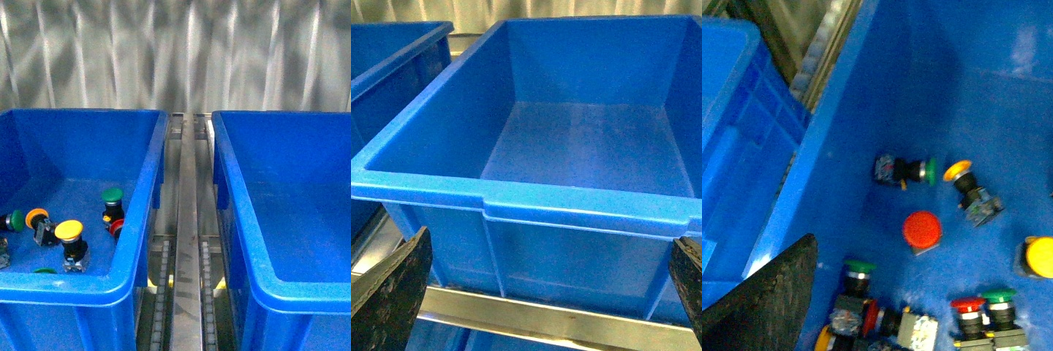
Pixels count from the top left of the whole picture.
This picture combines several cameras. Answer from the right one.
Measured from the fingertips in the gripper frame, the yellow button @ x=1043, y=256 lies 12.5 cm to the right, 13.8 cm down and 13.2 cm forward.
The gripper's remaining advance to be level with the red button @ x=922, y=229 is 15.2 cm.
